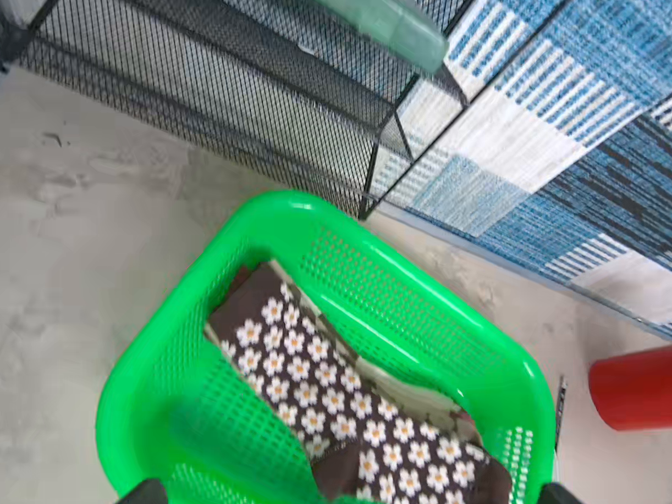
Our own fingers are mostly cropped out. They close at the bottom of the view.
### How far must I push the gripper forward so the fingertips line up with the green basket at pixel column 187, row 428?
0.172 m.

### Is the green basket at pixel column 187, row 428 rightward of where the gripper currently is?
No.

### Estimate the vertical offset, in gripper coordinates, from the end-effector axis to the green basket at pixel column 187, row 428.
Down: 0.154 m.

